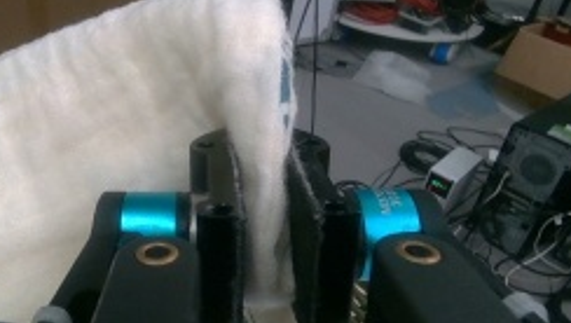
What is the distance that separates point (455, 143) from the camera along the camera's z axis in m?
2.040

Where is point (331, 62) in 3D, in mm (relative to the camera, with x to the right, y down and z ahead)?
(206, -473, 2478)

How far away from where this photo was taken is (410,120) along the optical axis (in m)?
2.137

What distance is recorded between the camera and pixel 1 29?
1.464 metres

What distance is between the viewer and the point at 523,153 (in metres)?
1.410

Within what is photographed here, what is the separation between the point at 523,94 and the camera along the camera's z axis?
99.05 inches

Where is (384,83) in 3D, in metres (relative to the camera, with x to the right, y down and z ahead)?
(0.427, -0.347, 2.344)

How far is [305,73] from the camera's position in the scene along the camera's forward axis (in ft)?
7.697

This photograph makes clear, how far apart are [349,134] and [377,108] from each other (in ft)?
0.880

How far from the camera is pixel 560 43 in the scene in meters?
2.426

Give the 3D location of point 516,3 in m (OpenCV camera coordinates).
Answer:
(1.245, -0.871, 3.014)

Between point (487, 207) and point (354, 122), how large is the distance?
2.208 feet

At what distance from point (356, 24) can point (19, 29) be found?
161.0 cm

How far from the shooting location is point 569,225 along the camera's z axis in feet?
4.831

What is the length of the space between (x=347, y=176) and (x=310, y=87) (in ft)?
2.041

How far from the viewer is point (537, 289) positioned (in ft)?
4.702
